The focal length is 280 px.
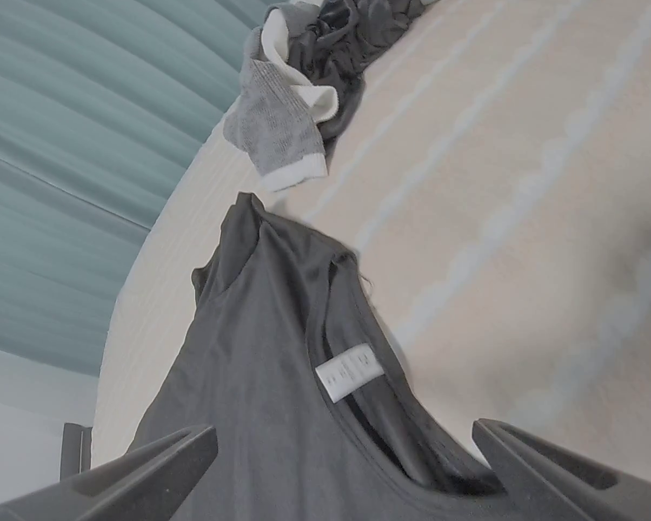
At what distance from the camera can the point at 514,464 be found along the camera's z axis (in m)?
0.055

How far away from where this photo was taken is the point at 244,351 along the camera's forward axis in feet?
0.797

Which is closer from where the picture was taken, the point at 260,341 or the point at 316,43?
the point at 260,341

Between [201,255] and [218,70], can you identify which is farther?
[218,70]

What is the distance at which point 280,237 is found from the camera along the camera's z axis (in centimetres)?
25.4

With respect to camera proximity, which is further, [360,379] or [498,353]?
[360,379]

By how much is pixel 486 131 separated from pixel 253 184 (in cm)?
32.5

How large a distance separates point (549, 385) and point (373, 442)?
0.089 metres

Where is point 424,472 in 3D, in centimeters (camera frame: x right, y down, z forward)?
(4.5, 9.6, 10.3)

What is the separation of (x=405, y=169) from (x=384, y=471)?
0.197 metres

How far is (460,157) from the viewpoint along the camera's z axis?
0.172 meters

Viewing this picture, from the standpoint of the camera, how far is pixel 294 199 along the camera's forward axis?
300 mm

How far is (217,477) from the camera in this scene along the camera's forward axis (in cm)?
20.1

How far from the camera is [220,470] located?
0.659ft

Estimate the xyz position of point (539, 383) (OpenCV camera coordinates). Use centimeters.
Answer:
(9.1, 5.0, 9.3)

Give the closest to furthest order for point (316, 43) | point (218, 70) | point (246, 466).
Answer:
point (246, 466) < point (316, 43) < point (218, 70)

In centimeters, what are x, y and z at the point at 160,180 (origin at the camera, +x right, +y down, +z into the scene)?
(-90.3, -44.8, 140.2)

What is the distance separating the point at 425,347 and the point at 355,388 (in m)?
0.043

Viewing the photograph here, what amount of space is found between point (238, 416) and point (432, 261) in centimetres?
19.9

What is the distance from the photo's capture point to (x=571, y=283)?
3.93 inches

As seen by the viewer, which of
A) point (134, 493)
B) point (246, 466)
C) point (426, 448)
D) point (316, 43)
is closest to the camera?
point (134, 493)

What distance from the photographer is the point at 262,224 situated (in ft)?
0.906

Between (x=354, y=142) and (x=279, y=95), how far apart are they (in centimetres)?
9.0
